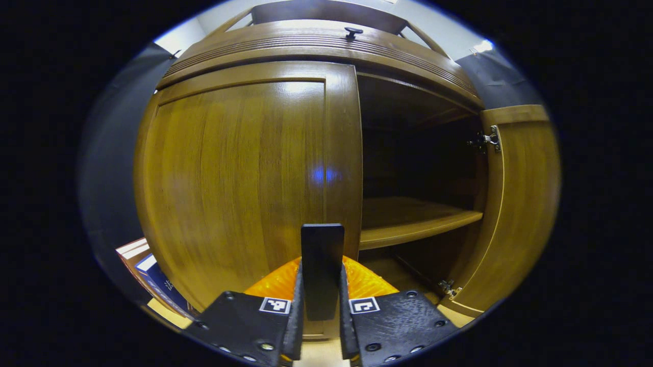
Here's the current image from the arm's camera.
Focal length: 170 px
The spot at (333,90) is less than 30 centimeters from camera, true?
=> Yes.
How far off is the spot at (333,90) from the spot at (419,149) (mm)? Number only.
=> 361
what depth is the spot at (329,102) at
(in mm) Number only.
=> 127
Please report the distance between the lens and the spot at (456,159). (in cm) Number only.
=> 25.1
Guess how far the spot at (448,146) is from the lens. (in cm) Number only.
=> 27.0
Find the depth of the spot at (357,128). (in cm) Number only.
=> 13.4
